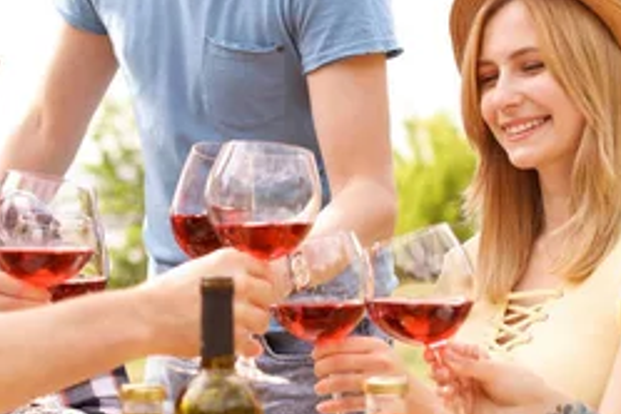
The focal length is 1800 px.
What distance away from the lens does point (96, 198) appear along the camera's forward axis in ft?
8.88

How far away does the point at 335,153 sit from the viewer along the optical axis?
377 centimetres

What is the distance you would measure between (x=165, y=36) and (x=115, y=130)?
892 centimetres

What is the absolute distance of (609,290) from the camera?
319 centimetres

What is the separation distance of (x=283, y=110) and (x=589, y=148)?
2.77ft

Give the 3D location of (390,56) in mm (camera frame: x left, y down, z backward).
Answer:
(-172, -325, -3894)

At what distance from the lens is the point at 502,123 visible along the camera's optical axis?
133 inches

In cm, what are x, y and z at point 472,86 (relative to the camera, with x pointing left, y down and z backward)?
(-31, -23, -342)

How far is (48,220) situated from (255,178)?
1.35 feet

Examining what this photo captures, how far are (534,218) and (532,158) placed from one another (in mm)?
155

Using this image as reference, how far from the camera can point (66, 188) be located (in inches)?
106

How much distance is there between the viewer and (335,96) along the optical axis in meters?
3.79

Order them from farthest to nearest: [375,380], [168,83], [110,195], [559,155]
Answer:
[110,195] > [168,83] > [559,155] > [375,380]

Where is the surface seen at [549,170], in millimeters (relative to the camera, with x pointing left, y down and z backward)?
(-447, -68, -3384)

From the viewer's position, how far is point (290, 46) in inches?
153

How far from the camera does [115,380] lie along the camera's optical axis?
3.50 m

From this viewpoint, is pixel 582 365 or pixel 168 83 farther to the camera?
pixel 168 83

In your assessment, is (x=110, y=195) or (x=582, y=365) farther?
(x=110, y=195)

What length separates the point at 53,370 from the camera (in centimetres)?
208

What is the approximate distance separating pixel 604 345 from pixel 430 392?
1.75 feet

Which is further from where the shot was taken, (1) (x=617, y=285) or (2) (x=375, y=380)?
(1) (x=617, y=285)

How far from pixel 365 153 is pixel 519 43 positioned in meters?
0.54

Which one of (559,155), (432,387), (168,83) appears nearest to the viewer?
(432,387)
